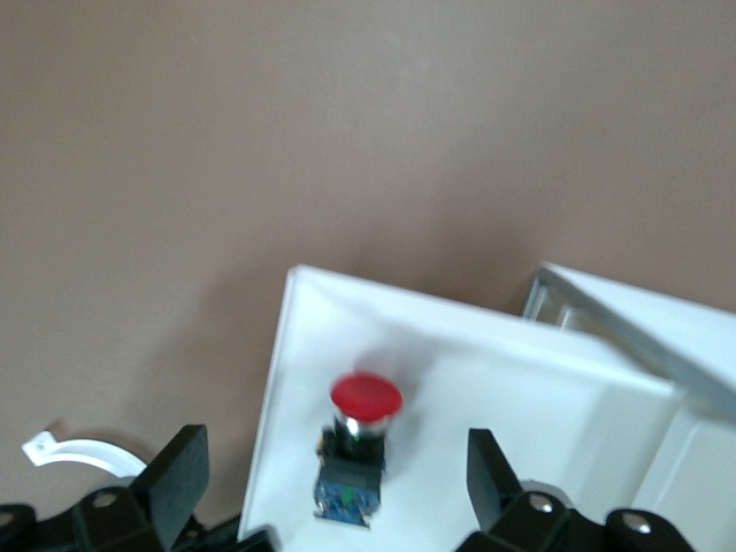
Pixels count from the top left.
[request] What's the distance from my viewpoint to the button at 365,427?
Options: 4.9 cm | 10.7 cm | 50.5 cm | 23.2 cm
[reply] 23.2 cm
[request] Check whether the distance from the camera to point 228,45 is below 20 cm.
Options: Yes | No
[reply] No
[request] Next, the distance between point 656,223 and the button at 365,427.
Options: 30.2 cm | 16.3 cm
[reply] 30.2 cm
